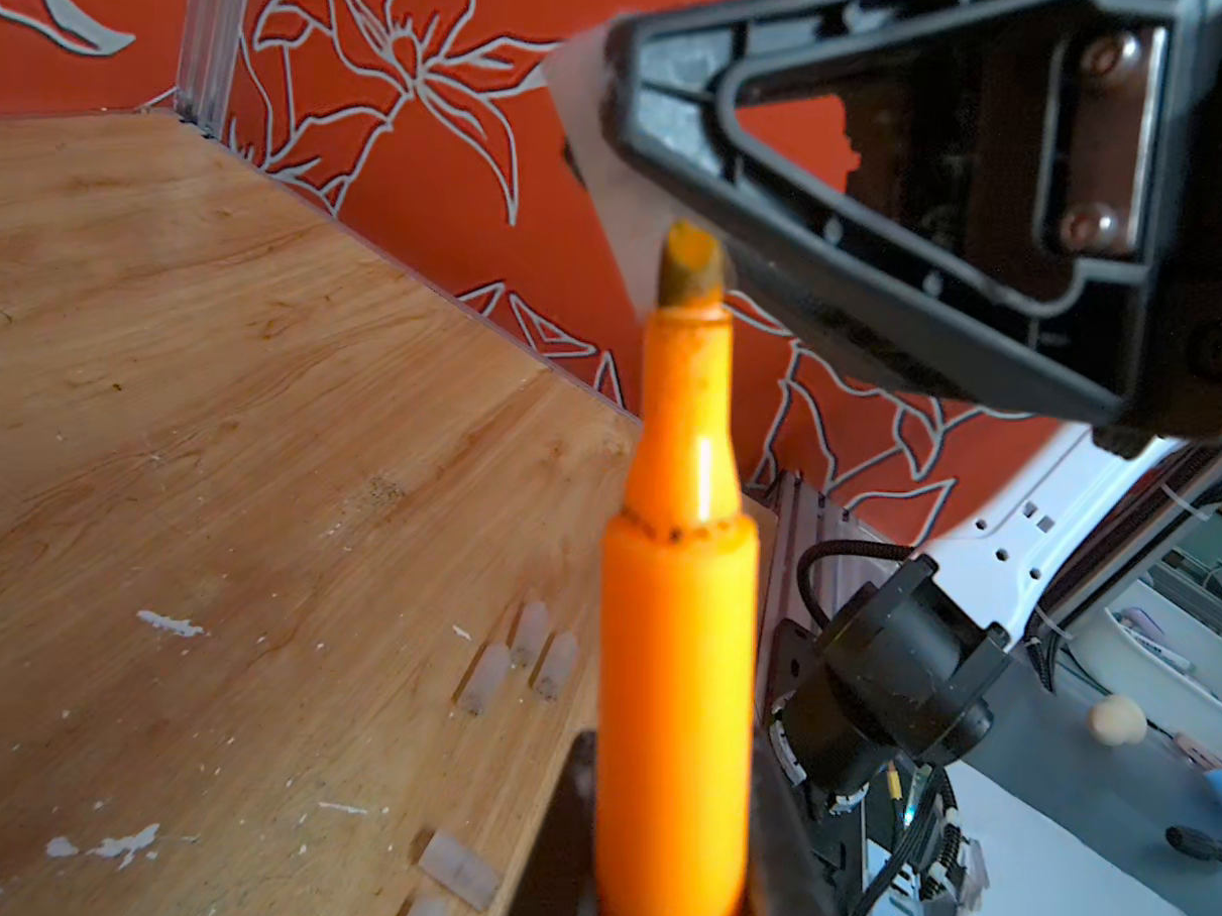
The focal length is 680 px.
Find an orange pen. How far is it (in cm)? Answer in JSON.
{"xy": [680, 542], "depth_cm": 6.3}
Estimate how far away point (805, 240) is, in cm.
8.7
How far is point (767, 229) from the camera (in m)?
0.086
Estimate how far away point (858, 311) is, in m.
0.096
